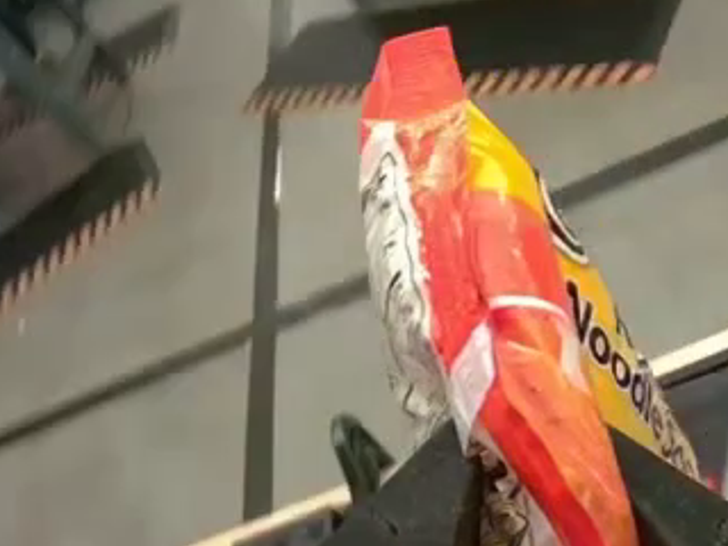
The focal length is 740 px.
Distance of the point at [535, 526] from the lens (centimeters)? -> That's 7.4 centimeters.
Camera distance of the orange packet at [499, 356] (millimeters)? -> Close to 83 millimeters.
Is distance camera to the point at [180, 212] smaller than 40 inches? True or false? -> false
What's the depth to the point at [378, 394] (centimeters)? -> Around 151.9 centimeters.
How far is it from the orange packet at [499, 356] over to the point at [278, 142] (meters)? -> Somewhere around 2.289 meters.
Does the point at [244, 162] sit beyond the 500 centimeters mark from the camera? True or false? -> false
